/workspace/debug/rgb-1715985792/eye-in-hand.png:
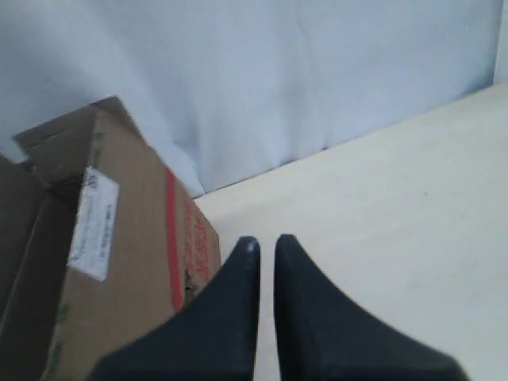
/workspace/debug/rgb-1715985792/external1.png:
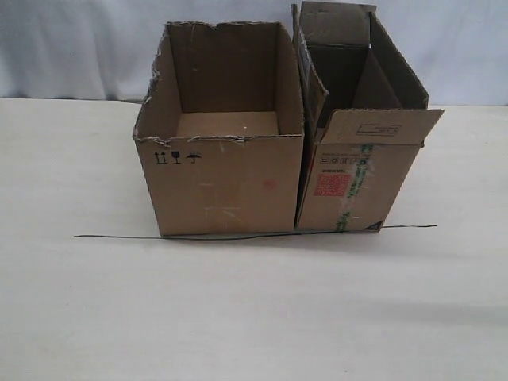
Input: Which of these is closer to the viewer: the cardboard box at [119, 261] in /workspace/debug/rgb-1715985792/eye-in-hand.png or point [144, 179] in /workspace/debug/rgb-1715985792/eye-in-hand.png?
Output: The cardboard box at [119, 261] in /workspace/debug/rgb-1715985792/eye-in-hand.png, I think.
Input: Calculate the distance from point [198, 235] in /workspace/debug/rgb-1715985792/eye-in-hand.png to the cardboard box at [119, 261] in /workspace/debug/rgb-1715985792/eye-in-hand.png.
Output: About 17.7 centimeters.
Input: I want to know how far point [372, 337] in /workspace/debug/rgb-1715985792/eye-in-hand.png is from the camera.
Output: Point [372, 337] in /workspace/debug/rgb-1715985792/eye-in-hand.png sits about 6.4 centimeters away.
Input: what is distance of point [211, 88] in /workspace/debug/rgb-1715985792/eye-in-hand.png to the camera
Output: Roughly 50.1 centimeters.
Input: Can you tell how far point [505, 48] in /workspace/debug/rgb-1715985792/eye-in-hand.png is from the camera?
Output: 52.0 centimeters from the camera.
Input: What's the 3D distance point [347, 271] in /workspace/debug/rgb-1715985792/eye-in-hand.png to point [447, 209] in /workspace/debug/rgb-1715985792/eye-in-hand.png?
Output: It's about 13.9 centimeters.
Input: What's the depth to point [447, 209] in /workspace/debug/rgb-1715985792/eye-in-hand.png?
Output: That's 45.9 centimeters.
